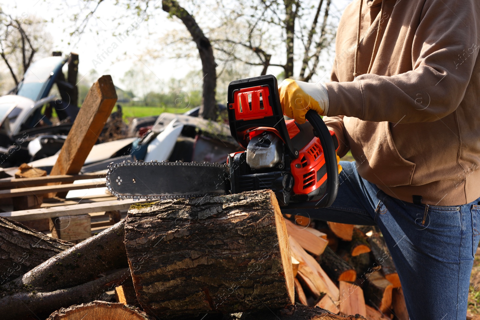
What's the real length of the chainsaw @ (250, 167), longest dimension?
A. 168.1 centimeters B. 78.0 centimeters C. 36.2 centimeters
B
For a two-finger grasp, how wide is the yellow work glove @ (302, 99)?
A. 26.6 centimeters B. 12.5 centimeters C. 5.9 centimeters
B
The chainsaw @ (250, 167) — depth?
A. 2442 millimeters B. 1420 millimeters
B
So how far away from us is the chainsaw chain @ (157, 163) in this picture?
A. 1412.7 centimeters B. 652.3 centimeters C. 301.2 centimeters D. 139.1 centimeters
D
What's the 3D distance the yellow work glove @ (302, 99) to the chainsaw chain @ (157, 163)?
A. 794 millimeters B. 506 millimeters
B
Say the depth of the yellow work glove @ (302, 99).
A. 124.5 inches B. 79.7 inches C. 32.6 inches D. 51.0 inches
D
